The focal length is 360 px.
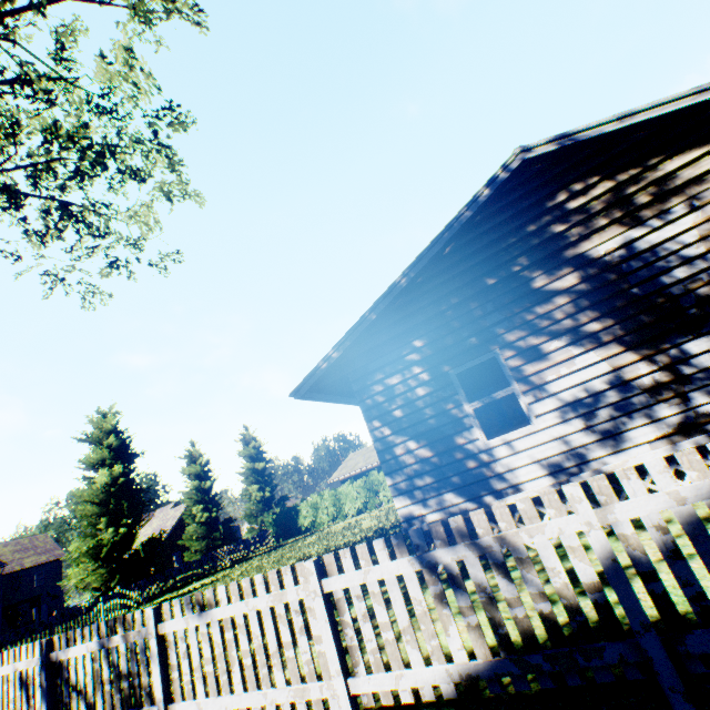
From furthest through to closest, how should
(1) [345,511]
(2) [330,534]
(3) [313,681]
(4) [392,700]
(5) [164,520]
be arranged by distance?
(5) [164,520], (1) [345,511], (2) [330,534], (3) [313,681], (4) [392,700]

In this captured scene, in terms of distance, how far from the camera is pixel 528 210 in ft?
23.0

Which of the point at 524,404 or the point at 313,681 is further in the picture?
the point at 524,404

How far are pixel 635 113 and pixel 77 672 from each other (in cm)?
1202

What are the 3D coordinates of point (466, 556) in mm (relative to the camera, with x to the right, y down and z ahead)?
(912, 1646, 2902)

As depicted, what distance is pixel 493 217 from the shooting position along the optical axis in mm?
7297

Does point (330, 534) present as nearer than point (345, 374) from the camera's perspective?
No

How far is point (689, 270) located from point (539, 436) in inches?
140

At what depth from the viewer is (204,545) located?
28.9 m

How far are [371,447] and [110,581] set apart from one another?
23.9 m

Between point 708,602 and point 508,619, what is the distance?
7.70 ft

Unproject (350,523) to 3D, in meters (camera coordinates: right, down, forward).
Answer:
(-0.34, 11.61, 24.52)

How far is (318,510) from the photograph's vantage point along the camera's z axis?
32.0 m

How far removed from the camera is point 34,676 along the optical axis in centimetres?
529

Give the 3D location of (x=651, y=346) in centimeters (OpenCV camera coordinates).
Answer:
(482, -14, 577)

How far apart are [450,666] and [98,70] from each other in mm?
17351

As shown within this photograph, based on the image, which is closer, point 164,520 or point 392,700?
point 392,700

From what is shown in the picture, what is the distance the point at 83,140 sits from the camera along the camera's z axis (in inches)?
418

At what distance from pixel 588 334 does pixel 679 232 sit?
2134 millimetres

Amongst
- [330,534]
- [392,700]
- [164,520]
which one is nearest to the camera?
[392,700]

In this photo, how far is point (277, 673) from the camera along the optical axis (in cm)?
352

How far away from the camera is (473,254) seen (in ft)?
24.1

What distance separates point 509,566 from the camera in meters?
5.58
